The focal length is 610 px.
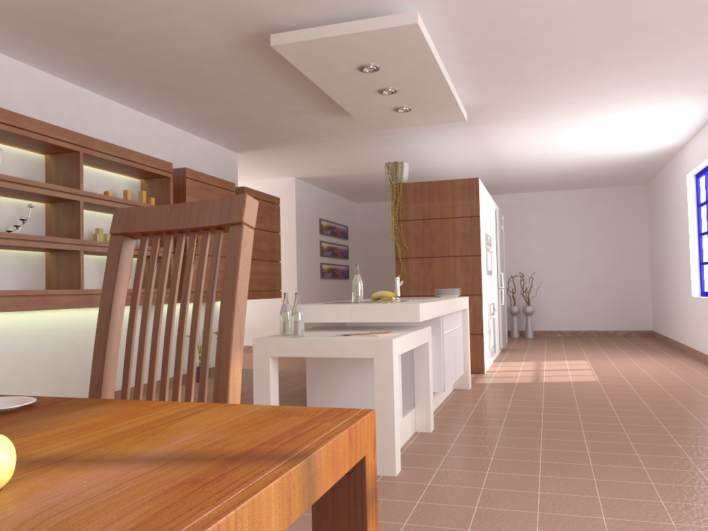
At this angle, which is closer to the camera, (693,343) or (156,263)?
(156,263)

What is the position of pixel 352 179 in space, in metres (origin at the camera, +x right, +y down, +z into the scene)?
(-0.02, -1.27, 9.01)

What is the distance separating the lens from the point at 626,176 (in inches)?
366

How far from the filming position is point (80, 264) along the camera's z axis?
4177mm

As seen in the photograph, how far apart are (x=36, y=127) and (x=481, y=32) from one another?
113 inches

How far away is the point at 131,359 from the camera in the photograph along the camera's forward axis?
3.79 feet

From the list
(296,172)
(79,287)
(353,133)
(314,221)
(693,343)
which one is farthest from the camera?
(314,221)

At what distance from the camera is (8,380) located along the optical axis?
4.03 meters

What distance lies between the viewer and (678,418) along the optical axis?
13.0ft

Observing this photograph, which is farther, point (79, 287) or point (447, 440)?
point (79, 287)

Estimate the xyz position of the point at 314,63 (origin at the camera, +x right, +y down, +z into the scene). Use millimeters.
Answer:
(-254, -1313, 3980)

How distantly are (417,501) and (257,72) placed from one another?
3.26m

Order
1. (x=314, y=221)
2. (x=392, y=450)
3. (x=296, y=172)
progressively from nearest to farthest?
(x=392, y=450) → (x=296, y=172) → (x=314, y=221)

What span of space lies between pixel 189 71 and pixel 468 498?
3485 millimetres

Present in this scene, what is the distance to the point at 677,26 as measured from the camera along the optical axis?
3.87 metres

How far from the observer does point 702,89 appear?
516 centimetres

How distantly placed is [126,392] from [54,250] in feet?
11.2

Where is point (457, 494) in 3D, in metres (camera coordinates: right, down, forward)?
(0.44, 0.98, 2.62)

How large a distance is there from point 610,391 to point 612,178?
5.31 metres

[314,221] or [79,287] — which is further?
[314,221]

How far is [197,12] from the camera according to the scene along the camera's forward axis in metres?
3.53

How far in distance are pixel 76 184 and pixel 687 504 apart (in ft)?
13.1

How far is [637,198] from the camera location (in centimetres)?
1015
